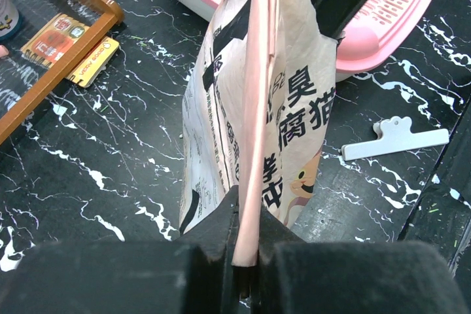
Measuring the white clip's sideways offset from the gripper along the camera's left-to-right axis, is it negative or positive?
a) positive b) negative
a

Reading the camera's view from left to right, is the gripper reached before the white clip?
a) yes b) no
a

